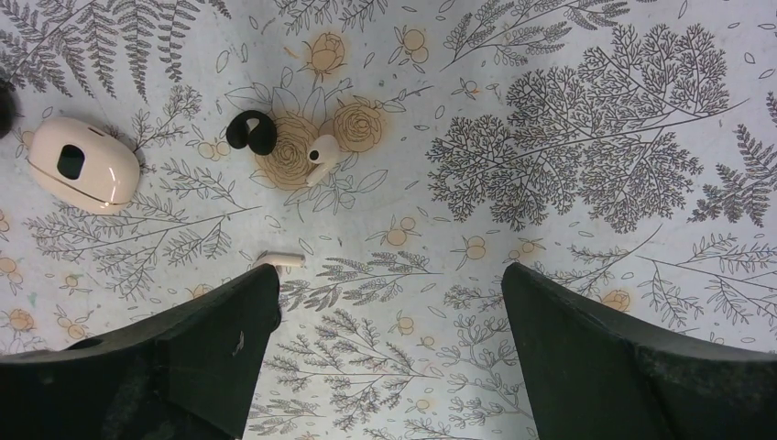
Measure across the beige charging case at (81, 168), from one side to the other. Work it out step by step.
Real span: about 4.5 cm
Edge pixels: (65, 201), (100, 130)
Apparent span = sqrt((100 - 65)^2 + (201 - 130)^2) = 79 px
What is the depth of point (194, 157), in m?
0.226
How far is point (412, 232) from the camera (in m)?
0.234
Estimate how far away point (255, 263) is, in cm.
24.7
